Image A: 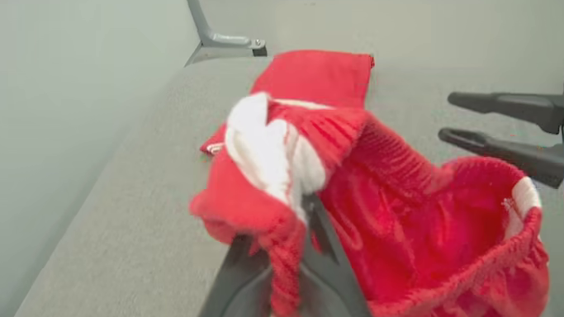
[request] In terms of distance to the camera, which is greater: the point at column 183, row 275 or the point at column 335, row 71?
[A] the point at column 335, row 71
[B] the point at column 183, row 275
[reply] [A] the point at column 335, row 71
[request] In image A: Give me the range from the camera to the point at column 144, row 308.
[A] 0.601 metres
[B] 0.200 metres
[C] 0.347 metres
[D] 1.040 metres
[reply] [C] 0.347 metres
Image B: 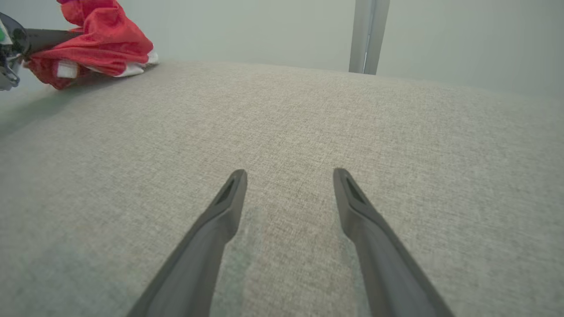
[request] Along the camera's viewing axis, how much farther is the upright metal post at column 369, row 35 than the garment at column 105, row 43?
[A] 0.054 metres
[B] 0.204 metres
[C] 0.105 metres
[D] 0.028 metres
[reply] [B] 0.204 metres
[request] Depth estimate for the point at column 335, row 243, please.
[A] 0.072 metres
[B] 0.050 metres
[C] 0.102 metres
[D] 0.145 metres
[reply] [C] 0.102 metres
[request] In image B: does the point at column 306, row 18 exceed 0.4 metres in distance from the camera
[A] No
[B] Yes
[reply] [B] Yes
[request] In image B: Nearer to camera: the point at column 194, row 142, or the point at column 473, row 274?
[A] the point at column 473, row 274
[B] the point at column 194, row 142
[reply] [A] the point at column 473, row 274
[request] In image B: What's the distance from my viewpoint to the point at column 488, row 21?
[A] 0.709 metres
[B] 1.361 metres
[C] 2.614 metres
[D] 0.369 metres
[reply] [D] 0.369 metres
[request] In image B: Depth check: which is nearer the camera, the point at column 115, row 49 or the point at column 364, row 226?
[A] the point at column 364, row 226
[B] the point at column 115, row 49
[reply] [A] the point at column 364, row 226
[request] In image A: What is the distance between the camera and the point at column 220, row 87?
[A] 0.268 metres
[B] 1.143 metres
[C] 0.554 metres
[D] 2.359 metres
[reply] [C] 0.554 metres
